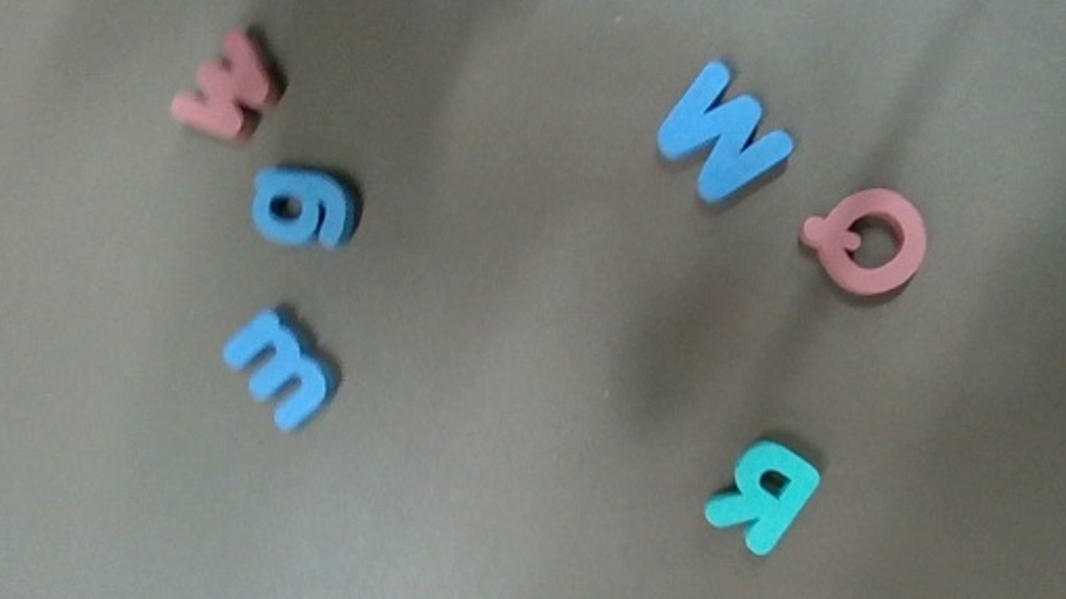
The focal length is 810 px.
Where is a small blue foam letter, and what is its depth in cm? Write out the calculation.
Position in the image: (763, 503)
Edges: (744, 521), (792, 453)
Apparent size = sqrt((792 - 744)^2 + (521 - 453)^2) = 83 px
Actual size: about 2.7 cm
Distance = focal length * actual size / apparent size = 810 * 2.7 / 83 = 26.3 cm
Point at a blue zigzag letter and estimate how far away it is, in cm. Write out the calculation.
Position in the image: (698, 124)
Edges: (683, 98), (755, 177)
Apparent size = sqrt((755 - 683)^2 + (177 - 98)^2) = 107 px
Actual size: about 3.4 cm
Distance = focal length * actual size / apparent size = 810 * 3.4 / 107 = 25.7 cm
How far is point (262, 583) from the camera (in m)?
0.29
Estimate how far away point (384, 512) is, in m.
0.28
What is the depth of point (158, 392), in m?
0.29
